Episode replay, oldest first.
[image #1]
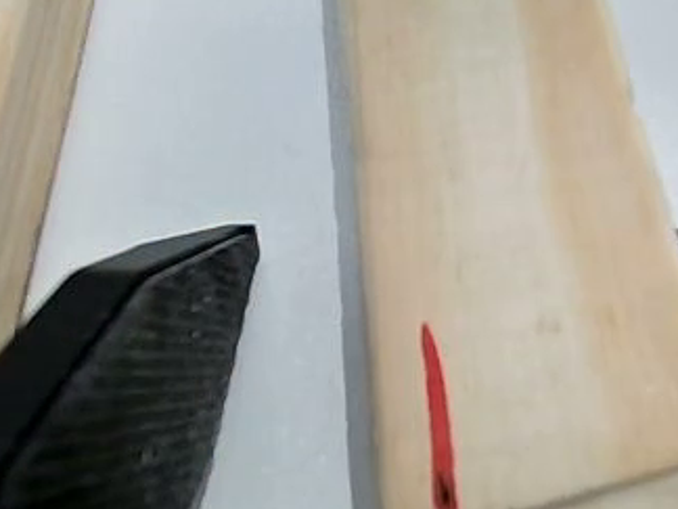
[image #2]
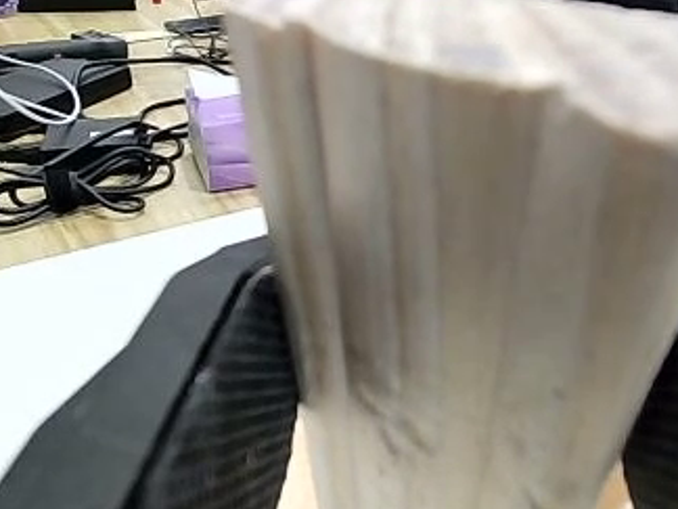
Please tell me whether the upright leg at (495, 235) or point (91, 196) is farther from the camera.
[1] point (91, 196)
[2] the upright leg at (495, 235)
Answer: 1
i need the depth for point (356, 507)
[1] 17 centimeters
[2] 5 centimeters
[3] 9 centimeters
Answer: 3
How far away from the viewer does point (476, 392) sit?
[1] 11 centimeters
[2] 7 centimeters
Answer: 2
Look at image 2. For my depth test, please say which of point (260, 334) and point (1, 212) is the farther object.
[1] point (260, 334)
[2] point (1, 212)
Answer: 2
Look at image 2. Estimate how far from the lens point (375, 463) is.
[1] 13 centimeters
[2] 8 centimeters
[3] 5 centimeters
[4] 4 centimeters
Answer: 2
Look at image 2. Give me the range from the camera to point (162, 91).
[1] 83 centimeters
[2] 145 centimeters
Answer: 1
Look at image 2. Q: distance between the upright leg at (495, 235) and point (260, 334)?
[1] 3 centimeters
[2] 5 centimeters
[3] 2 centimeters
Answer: 1
